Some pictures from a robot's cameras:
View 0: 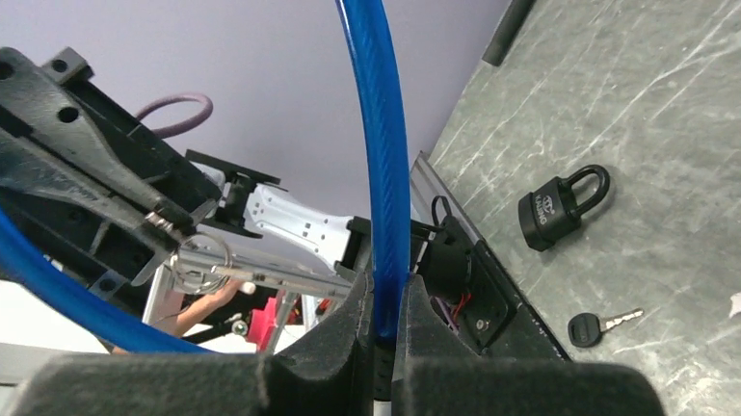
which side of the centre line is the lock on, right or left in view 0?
right
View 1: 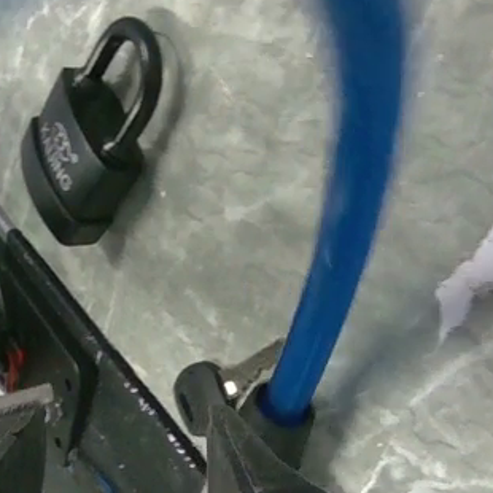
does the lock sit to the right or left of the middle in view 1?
left
